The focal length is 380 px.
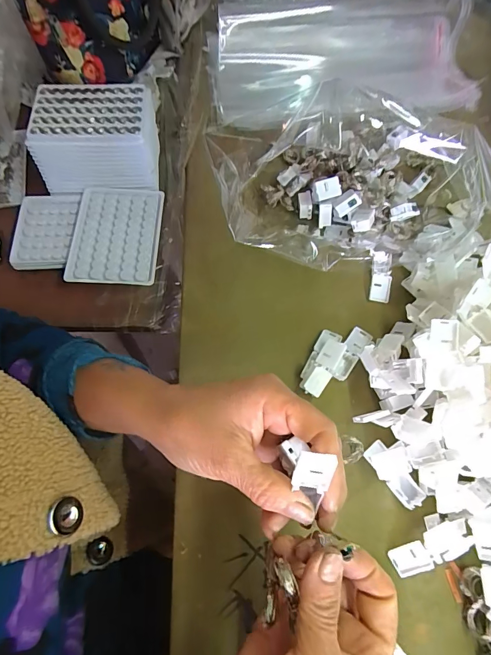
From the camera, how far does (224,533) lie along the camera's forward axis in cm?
30.1

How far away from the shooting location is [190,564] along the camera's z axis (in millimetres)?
292

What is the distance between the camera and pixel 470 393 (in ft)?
0.901

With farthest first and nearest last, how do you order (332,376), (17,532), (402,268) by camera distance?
(402,268)
(332,376)
(17,532)

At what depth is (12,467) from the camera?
0.236 meters

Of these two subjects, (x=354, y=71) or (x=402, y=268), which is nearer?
(x=402, y=268)

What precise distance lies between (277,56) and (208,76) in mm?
92

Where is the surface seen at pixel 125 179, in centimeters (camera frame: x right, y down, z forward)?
(-14.0, -17.2, 44.6)

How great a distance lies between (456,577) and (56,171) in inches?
21.49

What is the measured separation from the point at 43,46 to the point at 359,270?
43.0cm

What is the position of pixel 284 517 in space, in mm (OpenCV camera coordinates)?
(22, 109, 221)

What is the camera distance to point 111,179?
0.443 meters

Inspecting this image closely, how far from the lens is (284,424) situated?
0.730 feet

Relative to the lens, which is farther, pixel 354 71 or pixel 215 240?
pixel 354 71

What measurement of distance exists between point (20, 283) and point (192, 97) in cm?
32.0

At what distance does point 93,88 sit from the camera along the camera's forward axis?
437 mm

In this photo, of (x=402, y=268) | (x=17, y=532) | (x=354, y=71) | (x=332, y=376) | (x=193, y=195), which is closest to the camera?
(x=17, y=532)

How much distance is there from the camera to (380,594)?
8.37 inches

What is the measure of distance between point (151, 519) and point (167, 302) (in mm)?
228

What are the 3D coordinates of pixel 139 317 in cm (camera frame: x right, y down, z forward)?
(-11.6, -1.1, 41.9)

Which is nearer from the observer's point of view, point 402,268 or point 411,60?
point 402,268

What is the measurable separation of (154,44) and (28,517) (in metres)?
0.599

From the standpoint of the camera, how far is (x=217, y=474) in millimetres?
219
